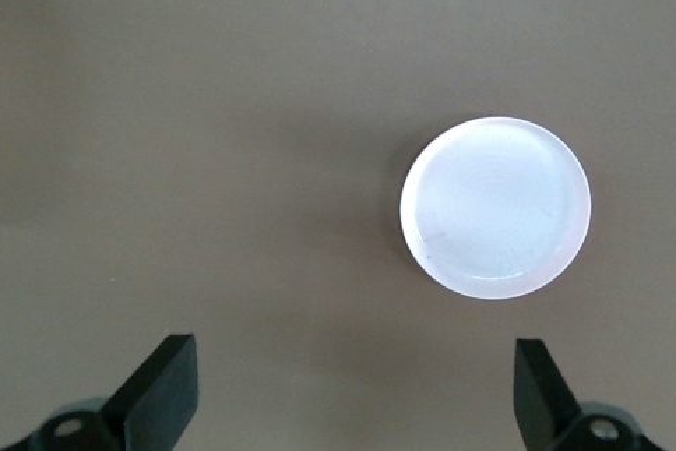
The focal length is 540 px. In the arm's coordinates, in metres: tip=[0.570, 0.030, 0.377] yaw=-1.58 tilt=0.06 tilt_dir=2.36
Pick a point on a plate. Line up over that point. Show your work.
Plate: at (495, 201)
Where the gripper would land: (399, 153)
Error right in the image ≈ 0.095 m
Error up in the image ≈ -0.048 m
Image right, in the arm's axes = (cos(yaw), sin(yaw)) = (cos(-1.58), sin(-1.58)) = (-0.009, -1.000)
Image up, in the arm's axes = (-sin(yaw), cos(yaw)) = (1.000, -0.009)
Move = error right × image right + error up × image up = 0.095 × (-0.009, -1.000) + (-0.048) × (1.000, -0.009) = (-0.049, -0.095) m
Goal = tip + move = (0.570, 0.030) + (-0.049, -0.095) = (0.521, -0.065) m
Length of the move = √((-0.049)² + (-0.095)²) = 0.107 m
Lined up to begin with (within 0.02 m)? 0.107 ≥ 0.02, so no
